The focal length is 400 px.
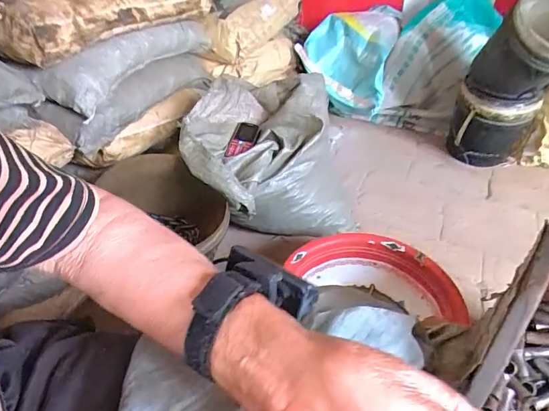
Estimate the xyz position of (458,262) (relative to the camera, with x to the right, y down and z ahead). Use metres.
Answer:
(0.484, 0.151, 1.071)

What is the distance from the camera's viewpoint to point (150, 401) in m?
0.299

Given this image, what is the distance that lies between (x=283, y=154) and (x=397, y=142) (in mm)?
705

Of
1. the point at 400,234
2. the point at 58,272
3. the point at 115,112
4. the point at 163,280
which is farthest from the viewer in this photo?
the point at 400,234

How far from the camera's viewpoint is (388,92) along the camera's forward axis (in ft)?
4.706

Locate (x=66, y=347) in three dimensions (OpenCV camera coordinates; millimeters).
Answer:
(-187, 128, 355)

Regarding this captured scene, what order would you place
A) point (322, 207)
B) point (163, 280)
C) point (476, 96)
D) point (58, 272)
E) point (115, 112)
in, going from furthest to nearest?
point (476, 96), point (322, 207), point (115, 112), point (58, 272), point (163, 280)

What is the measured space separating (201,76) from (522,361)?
1.063 meters

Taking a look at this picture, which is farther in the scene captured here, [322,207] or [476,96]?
[476,96]

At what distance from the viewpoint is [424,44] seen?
4.803ft

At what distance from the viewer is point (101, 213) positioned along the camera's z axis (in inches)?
12.45

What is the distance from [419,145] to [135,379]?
1.295m

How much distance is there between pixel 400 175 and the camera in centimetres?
127.8

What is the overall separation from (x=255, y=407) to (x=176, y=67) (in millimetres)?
975

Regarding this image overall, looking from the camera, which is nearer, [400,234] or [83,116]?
[83,116]

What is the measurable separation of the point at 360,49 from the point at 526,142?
0.617 meters

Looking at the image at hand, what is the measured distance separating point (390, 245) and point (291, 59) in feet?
2.824

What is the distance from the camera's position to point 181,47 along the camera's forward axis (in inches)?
41.80

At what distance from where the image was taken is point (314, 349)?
20.9 centimetres

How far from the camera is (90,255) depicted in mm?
281

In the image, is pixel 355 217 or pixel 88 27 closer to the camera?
pixel 88 27

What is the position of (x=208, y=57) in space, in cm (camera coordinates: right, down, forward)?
(-19.5, -44.0, 118.0)

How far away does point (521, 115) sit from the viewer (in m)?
1.169
